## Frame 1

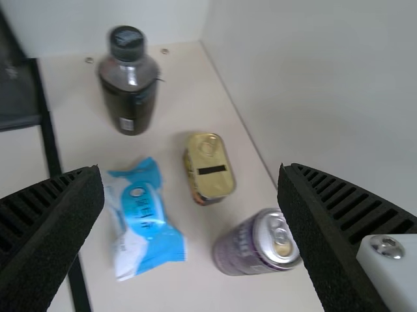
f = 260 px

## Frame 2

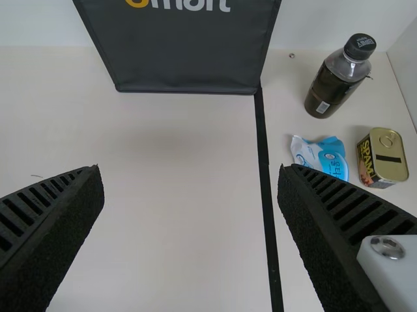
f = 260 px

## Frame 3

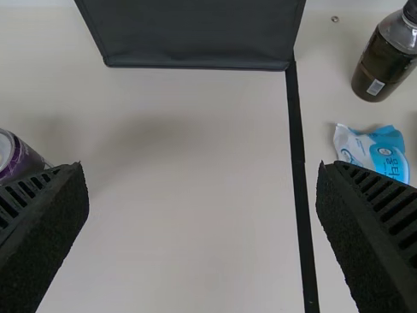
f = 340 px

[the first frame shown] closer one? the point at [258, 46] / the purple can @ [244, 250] the purple can @ [244, 250]
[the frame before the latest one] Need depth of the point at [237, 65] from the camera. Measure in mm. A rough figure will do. 469 millimeters
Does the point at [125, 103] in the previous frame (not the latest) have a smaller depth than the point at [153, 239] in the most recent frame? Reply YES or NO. NO
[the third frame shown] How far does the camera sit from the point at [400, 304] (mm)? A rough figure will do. 61 millimeters
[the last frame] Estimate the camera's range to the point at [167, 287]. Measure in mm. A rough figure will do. 406 millimeters
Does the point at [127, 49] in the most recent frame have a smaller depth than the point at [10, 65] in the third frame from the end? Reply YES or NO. NO
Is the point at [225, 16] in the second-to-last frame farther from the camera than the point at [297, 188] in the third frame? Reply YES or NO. NO
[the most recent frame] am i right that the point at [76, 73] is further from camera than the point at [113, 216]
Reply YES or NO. YES
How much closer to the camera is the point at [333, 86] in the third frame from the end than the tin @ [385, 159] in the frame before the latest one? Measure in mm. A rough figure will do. 133 millimeters
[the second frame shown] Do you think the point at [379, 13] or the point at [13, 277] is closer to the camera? the point at [13, 277]
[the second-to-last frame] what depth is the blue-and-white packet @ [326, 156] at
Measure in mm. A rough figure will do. 412 millimeters
